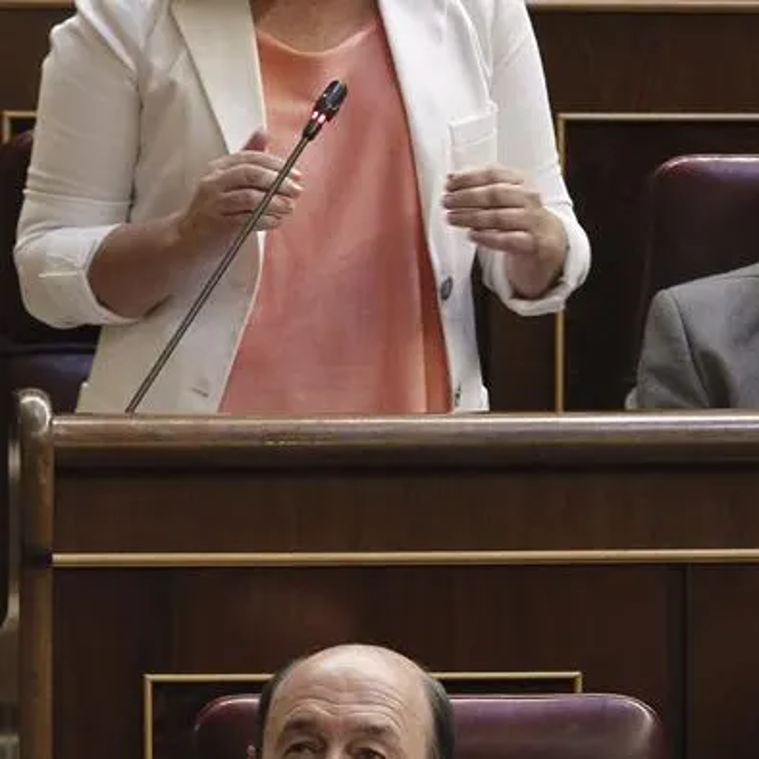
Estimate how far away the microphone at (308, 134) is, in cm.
1071.2
